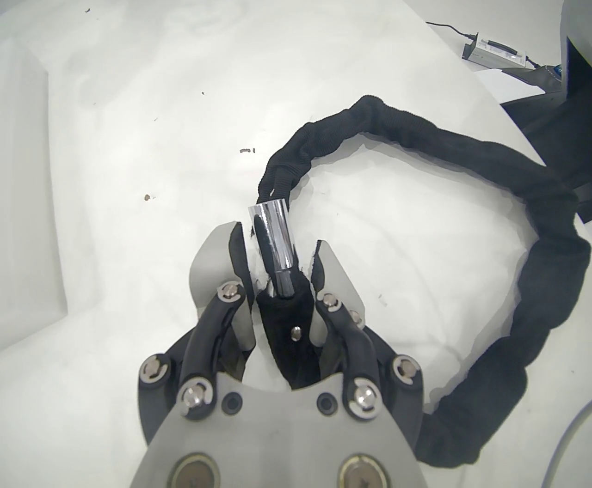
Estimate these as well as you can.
- farther one between the lock at [275, 260] and pixel [364, 381]: lock at [275, 260]
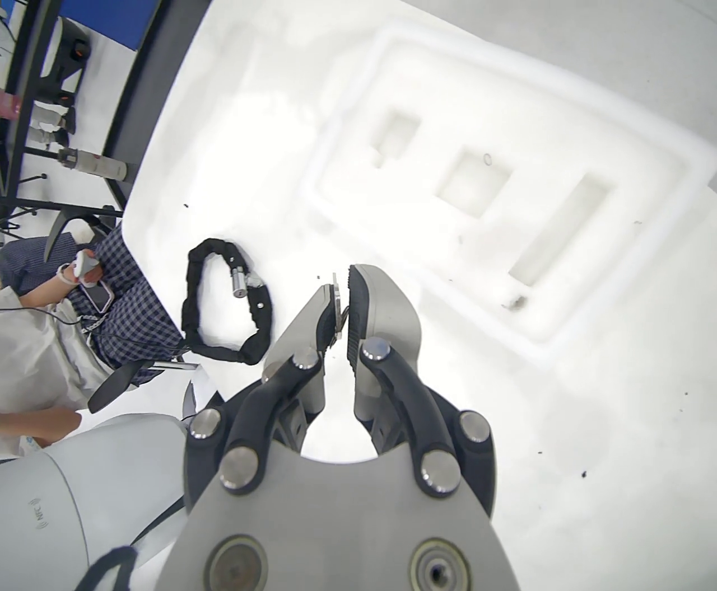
- farther one between pixel [174, 191] and the key at [339, 317]: pixel [174, 191]
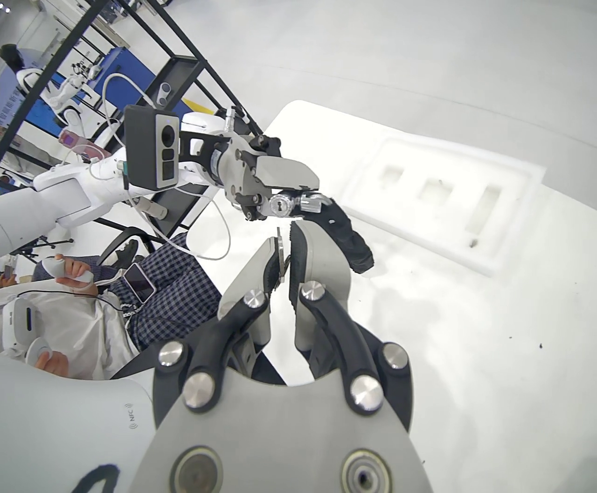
- farther one between the keyhole at [280, 204] and pixel [461, 390]: pixel [461, 390]
